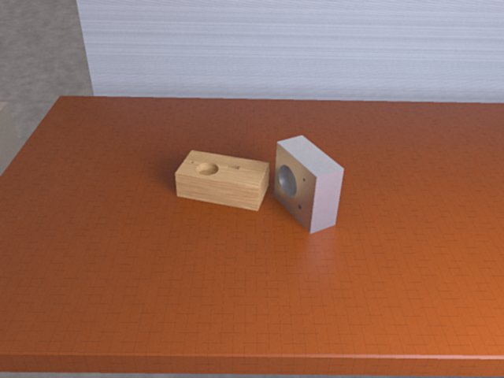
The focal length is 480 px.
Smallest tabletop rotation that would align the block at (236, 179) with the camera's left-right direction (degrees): 15°
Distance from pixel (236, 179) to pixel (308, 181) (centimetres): 9.4 centimetres
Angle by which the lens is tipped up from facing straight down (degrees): 54°
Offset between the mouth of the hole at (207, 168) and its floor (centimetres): 1.0 centimetres
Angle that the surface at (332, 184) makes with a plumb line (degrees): 0°
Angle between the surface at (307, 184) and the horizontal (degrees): 90°
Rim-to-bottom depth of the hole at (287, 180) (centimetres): 1.1 centimetres
